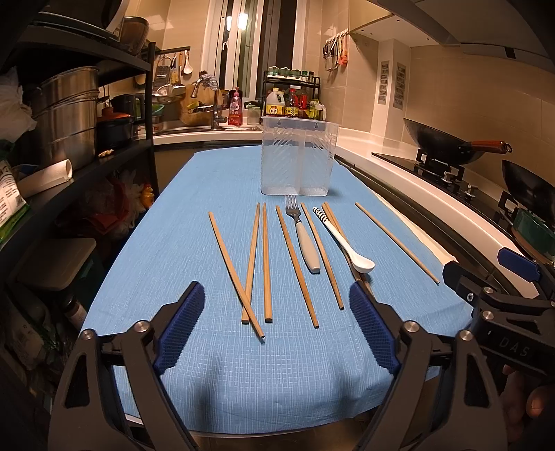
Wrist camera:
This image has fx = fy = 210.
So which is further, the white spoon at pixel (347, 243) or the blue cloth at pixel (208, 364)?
white spoon
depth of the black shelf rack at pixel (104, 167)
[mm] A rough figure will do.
456
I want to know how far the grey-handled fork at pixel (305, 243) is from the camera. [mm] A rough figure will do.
269
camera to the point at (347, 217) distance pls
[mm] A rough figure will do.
363
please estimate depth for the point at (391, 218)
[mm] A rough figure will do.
374
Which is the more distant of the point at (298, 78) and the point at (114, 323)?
point at (298, 78)
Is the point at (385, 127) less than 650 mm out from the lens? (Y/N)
N
